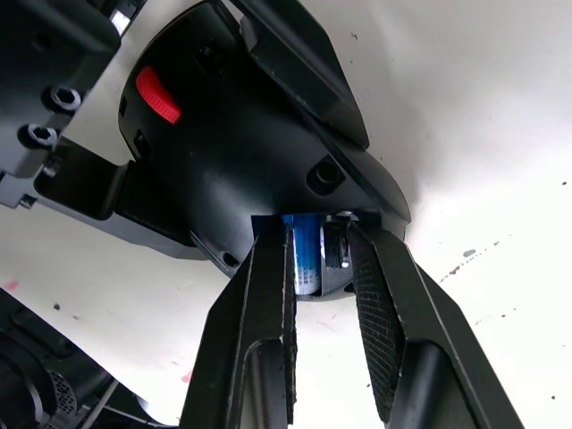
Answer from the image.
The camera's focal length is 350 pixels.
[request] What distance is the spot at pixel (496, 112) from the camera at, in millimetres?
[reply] 111
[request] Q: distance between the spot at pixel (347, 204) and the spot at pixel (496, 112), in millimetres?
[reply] 59
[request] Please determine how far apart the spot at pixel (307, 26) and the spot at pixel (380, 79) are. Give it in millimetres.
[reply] 39
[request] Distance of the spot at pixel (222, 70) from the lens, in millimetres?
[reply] 100
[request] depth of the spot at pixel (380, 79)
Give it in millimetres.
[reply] 114
